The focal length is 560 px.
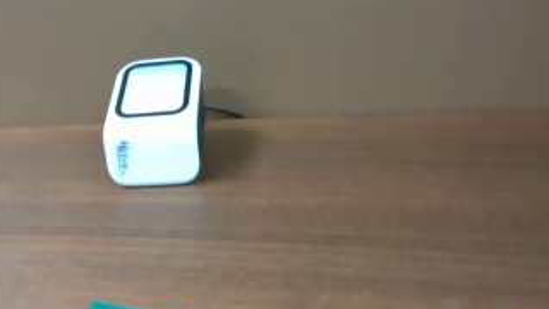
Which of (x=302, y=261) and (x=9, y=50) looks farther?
(x=9, y=50)

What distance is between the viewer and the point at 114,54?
621 mm

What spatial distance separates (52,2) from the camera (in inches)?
23.49

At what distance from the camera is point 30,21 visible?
0.61m

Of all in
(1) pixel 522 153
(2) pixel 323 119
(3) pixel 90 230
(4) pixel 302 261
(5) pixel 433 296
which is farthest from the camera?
(2) pixel 323 119

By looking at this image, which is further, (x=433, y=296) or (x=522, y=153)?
(x=522, y=153)

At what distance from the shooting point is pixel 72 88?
646mm

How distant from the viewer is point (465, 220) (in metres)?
0.44

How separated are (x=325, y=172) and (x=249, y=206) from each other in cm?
8.5

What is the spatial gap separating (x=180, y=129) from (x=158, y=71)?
3.67 inches

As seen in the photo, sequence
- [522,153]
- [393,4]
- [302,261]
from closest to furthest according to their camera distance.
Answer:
[302,261], [522,153], [393,4]

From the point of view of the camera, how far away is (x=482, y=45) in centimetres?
59.0

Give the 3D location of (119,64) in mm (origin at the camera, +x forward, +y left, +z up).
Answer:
(627, 181, 105)

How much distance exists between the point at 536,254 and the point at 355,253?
0.383 feet

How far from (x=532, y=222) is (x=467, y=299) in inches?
4.07

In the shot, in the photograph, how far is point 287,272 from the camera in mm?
400

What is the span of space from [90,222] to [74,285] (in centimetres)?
8.5

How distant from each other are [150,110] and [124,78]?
0.210 ft

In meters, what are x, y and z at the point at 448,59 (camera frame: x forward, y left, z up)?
(0.599, -0.174, 0.098)

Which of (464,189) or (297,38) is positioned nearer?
(464,189)

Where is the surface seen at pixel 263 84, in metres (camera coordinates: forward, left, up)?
(0.626, 0.015, 0.078)

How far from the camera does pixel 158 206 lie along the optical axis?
487 mm

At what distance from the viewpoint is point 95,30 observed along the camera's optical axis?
1.998ft
